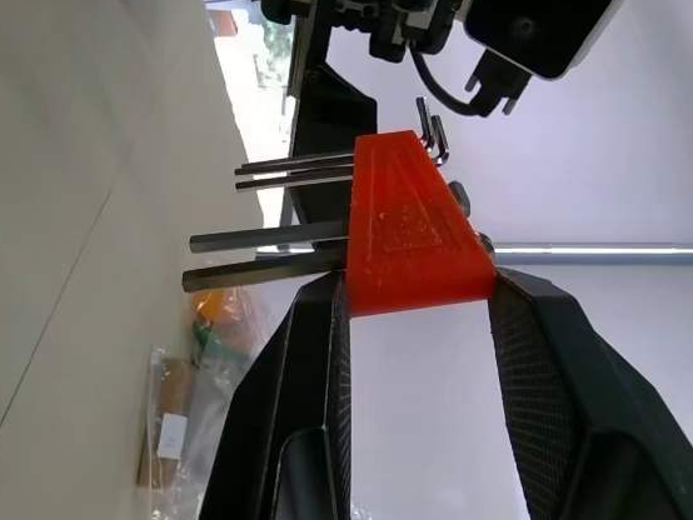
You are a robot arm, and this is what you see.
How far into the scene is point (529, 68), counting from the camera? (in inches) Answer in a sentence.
Point (529, 68) sits 6.4 inches from the camera.
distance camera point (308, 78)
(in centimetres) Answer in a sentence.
Point (308, 78) has a depth from the camera of 17.9 centimetres.
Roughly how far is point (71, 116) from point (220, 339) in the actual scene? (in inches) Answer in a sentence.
The segment joining point (71, 116) and point (220, 339) has a length of 10.8 inches.
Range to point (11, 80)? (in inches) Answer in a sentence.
In this image, the depth of point (11, 80) is roughly 12.8 inches.
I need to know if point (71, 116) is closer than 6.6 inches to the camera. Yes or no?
No.
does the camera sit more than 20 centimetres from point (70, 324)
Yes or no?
Yes.
